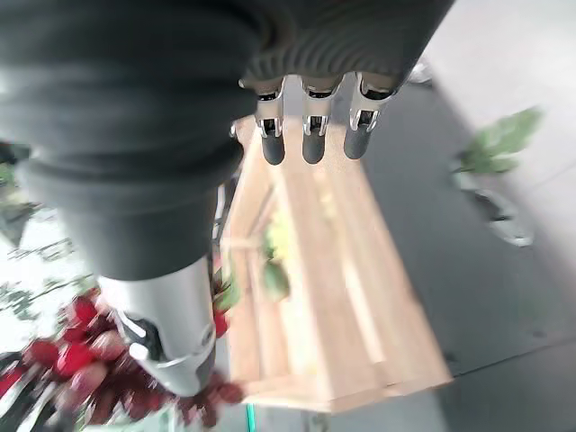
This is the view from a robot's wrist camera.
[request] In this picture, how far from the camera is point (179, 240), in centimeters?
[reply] around 7.0 cm
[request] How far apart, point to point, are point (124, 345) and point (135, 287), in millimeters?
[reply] around 205 mm
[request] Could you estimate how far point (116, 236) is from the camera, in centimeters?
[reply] around 6.2 cm
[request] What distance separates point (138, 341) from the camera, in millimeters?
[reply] around 103 mm
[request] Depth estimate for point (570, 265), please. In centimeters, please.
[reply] around 53.5 cm
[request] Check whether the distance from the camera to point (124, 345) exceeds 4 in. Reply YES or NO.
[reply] YES
